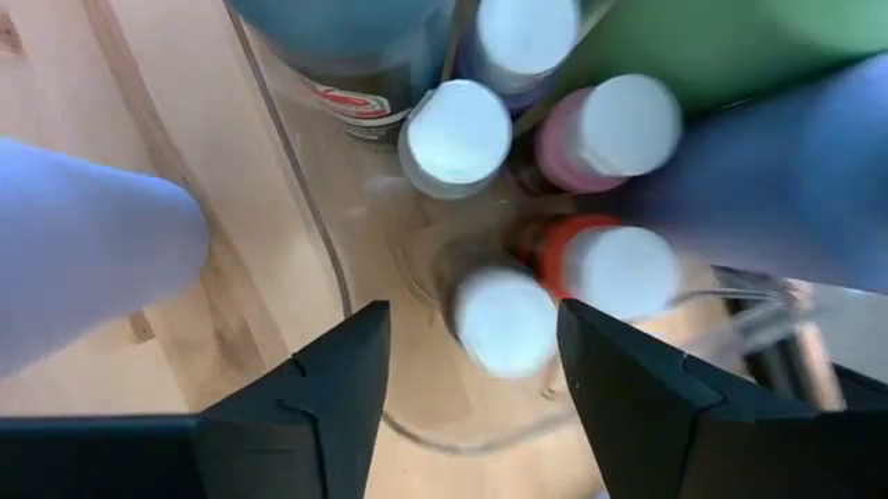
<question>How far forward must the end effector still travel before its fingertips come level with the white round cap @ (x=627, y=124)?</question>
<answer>3.0 centimetres</answer>
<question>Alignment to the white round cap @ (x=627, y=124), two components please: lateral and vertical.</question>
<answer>right: 4.0 centimetres / up: 4.4 centimetres</answer>
